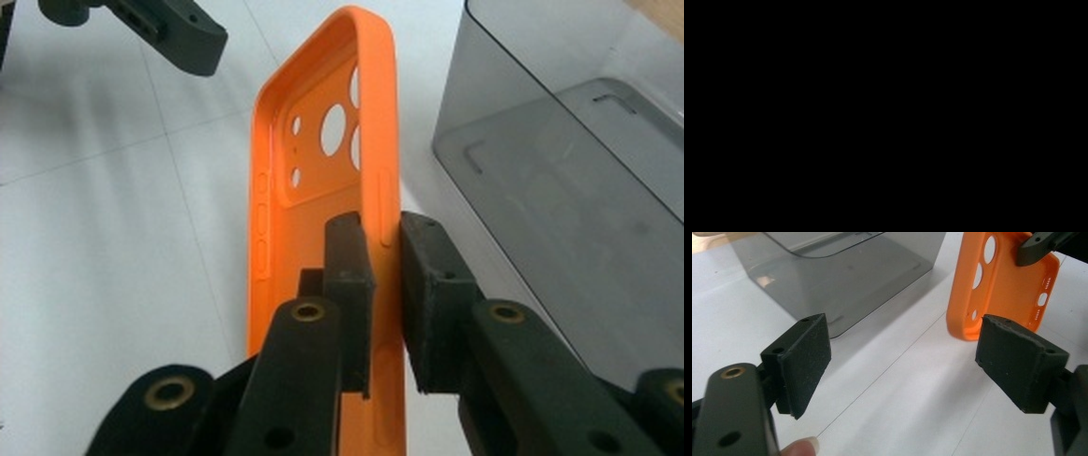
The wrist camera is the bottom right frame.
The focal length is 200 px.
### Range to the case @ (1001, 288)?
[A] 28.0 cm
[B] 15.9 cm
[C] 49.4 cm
B

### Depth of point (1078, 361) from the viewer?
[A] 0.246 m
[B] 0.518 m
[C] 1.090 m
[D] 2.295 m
A

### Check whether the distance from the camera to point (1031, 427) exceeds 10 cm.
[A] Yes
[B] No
A

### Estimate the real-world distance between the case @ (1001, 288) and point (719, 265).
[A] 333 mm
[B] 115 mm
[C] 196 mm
A

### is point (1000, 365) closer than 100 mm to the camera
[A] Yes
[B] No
A

